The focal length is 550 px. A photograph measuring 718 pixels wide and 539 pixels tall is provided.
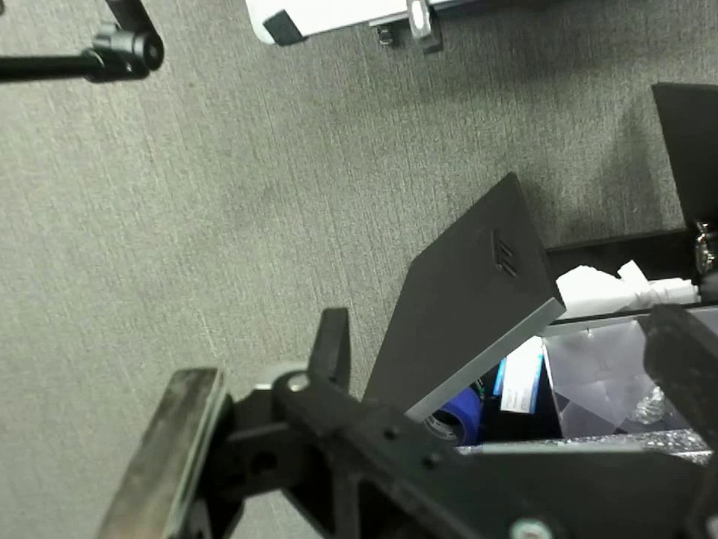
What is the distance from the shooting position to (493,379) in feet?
2.756

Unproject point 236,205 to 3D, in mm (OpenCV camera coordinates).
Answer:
(-324, -171, 1498)

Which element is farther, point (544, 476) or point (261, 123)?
point (261, 123)

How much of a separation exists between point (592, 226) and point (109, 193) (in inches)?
50.44

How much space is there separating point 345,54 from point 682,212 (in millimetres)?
840

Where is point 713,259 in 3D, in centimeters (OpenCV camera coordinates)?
(69.8, -2.0, 102.9)

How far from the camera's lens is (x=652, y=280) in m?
1.129

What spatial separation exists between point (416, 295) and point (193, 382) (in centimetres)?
103.1

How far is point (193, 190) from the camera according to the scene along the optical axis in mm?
1510

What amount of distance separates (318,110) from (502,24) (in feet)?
1.553

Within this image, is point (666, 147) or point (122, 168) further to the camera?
point (122, 168)

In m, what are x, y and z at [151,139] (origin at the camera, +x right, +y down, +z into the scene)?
(-0.539, -0.339, 1.486)

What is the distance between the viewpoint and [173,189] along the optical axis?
1.521 metres

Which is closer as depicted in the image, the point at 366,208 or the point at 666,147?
the point at 666,147

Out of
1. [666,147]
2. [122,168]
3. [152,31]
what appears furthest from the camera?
[122,168]

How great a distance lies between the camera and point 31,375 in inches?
73.31

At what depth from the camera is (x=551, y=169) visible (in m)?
1.268

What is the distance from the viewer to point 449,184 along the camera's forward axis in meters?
1.343

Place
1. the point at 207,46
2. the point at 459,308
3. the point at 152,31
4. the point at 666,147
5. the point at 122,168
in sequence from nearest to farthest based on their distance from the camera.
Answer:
1. the point at 152,31
2. the point at 459,308
3. the point at 666,147
4. the point at 207,46
5. the point at 122,168

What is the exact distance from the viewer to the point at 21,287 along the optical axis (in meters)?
1.749

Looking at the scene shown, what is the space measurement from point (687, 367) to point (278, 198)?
1380 millimetres

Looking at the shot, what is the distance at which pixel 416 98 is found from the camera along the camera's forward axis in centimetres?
129.1

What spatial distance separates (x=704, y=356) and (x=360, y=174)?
1.294 metres
